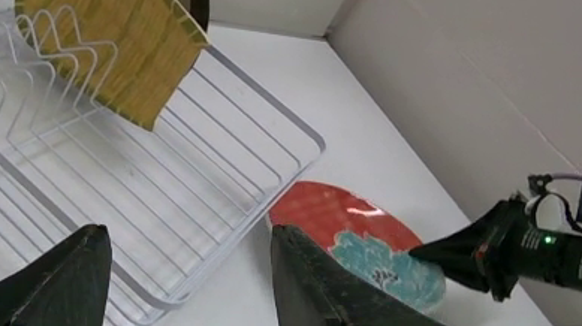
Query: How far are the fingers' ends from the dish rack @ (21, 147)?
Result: approx. 0.445 meters
